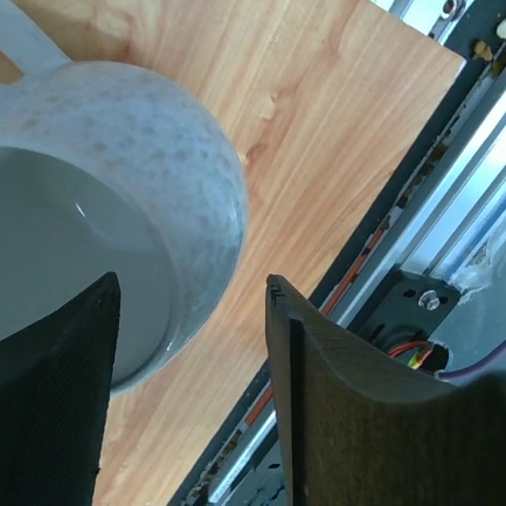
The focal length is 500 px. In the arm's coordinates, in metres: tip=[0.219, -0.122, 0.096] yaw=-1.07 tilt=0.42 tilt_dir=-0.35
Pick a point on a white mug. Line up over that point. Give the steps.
White mug: pixel (76, 184)
Where the gripper would land: (195, 288)
Error right in the image ≈ -0.027 m
Error up in the image ≈ 0.002 m
Image right, in the arm's axes = (cos(yaw), sin(yaw)) = (cos(-1.07), sin(-1.07)) = (0.480, -0.877)
Image up, in the arm's axes = (-sin(yaw), cos(yaw)) = (0.877, 0.480)
Move = error right × image right + error up × image up = -0.027 × (0.480, -0.877) + 0.002 × (0.877, 0.480) = (-0.011, 0.025) m
Goal = tip + move = (0.219, -0.122) + (-0.011, 0.025) = (0.208, -0.097) m
Length of the move = √((-0.011)² + 0.025²) = 0.027 m
Already lined up (within 0.02 m)? 0.027 ≥ 0.02, so no
